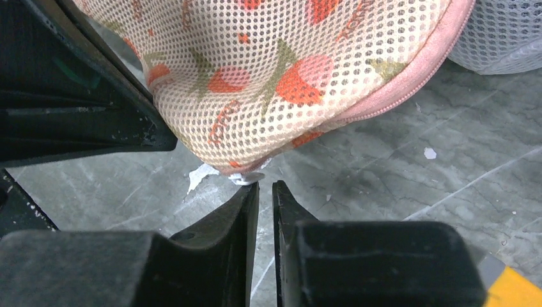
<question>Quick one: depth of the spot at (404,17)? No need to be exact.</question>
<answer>Relative to the camera, the spot at (404,17) sits at a depth of 9 cm.</answer>
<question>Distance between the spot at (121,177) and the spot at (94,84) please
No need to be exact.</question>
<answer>The spot at (121,177) and the spot at (94,84) are 13 cm apart.</answer>
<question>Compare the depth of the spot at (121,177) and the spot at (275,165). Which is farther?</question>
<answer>Of the two, the spot at (121,177) and the spot at (275,165), the farther is the spot at (121,177).</answer>
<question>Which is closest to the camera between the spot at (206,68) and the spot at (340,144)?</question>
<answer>In this photo, of the spot at (206,68) and the spot at (340,144), the one closer to the camera is the spot at (206,68).</answer>
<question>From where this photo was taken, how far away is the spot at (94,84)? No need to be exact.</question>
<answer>The estimated depth of the spot at (94,84) from the camera is 11 cm.</answer>
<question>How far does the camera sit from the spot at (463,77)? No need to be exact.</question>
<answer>Measured from the camera, the spot at (463,77) is 17 cm away.</answer>
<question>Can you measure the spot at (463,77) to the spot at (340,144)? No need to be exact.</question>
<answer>Measured in 3D, the distance from the spot at (463,77) to the spot at (340,144) is 9 cm.</answer>
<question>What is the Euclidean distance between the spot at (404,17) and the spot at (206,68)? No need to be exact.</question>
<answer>The spot at (404,17) and the spot at (206,68) are 10 cm apart.</answer>
